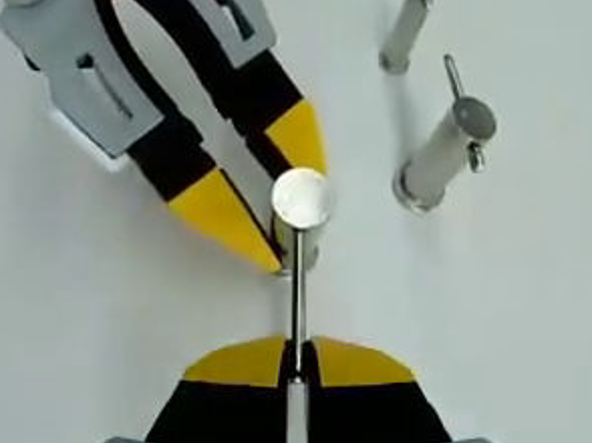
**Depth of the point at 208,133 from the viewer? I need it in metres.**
0.203

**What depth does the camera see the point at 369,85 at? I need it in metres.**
0.220

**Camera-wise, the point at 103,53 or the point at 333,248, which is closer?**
point at 103,53

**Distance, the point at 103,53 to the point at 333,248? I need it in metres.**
0.124

